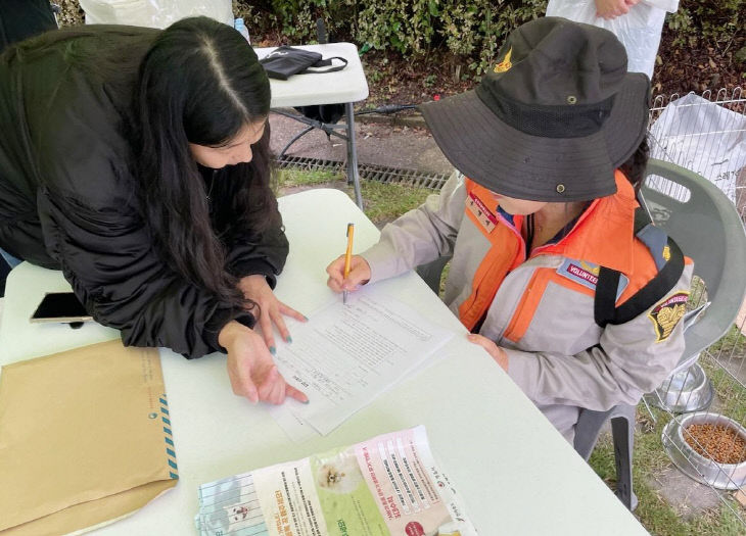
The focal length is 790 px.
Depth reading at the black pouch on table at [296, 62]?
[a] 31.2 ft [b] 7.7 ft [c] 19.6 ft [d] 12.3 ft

b

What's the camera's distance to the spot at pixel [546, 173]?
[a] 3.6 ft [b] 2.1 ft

a

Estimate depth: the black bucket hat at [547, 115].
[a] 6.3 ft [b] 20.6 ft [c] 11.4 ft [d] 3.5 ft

d

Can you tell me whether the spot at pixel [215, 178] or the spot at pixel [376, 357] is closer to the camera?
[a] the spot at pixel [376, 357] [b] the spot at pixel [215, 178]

a

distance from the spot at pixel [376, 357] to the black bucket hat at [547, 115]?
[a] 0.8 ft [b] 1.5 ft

b

